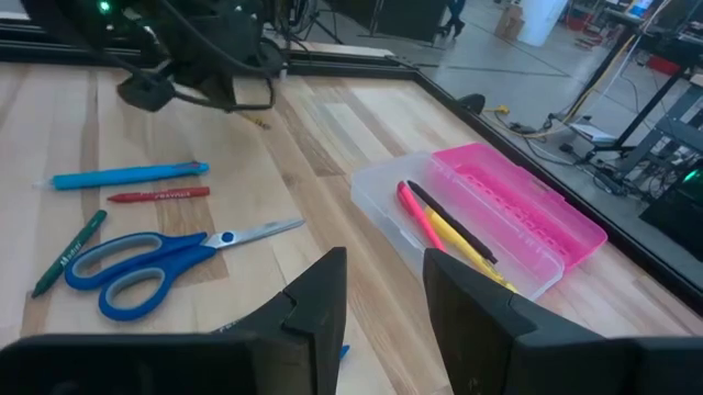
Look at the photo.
- How far are you from the yellow pen at <445, 230>? Measure from the fingertips.
- 0.30 m from the fingertips.
- lateral delta fingertips to the red crayon
- 0.18 m left to line up with the red crayon.
- State the lateral offset of the pink pen at <409, 203> with respect to the gripper tips.
- Looks like 0.05 m right.
